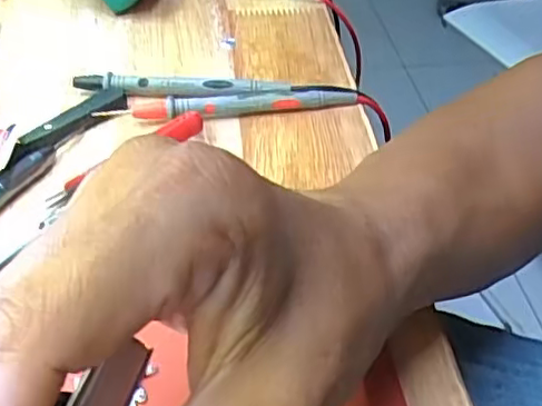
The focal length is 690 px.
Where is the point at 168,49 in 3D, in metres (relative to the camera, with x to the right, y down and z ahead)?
(-0.073, -0.108, 0.485)

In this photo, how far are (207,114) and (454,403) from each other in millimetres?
206

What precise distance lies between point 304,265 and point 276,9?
38.8cm

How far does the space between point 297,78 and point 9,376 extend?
13.48 inches

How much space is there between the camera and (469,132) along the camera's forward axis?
296 mm

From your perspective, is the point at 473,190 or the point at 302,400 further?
the point at 473,190

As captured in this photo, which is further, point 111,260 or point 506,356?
point 506,356

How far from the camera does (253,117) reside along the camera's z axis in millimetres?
391

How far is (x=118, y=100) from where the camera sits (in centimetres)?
38.2

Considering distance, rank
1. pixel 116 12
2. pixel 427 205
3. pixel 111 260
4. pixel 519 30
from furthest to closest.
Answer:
pixel 519 30 > pixel 116 12 > pixel 427 205 > pixel 111 260

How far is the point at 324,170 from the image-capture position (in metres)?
0.360

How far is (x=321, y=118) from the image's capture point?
15.44 inches

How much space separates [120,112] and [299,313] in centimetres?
25.6

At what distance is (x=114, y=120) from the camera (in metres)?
0.376

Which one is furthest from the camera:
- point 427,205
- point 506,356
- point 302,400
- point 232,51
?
point 232,51

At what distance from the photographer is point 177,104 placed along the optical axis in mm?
376

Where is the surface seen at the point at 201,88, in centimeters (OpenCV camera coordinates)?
(-4.0, -6.6, 39.8)

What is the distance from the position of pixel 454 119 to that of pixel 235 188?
0.203 metres

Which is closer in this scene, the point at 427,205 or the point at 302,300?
the point at 302,300

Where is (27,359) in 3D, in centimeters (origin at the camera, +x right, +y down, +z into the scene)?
(-4.0, 2.6, 11.0)

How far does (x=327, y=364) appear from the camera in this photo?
0.498ft

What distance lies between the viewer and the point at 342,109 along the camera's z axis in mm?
399
